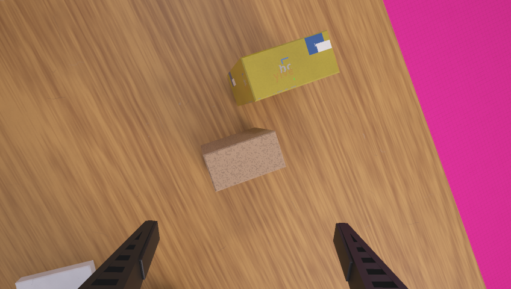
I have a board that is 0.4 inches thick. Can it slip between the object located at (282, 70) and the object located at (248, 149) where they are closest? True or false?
True
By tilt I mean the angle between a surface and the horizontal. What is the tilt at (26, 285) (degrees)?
2
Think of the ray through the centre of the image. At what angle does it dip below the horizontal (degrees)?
78
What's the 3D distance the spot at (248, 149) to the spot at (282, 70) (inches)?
2.1
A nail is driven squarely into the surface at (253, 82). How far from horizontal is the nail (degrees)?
89
